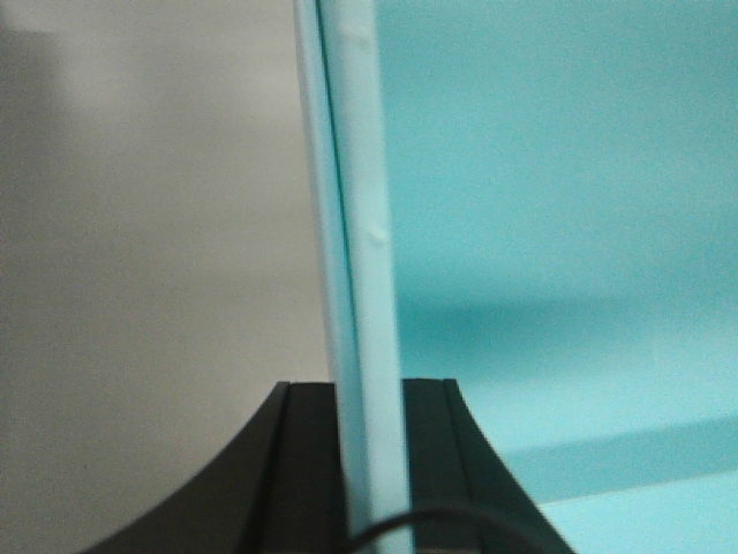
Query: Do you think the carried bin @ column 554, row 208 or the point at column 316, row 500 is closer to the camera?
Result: the point at column 316, row 500
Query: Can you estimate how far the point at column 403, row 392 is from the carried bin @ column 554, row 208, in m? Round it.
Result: around 0.11 metres
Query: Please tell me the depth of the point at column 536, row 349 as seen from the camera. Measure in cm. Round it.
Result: around 19 centimetres
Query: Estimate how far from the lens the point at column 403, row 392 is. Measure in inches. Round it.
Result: around 4 inches
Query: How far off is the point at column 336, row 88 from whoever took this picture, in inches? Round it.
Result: around 3 inches
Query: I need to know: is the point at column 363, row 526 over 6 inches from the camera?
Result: no
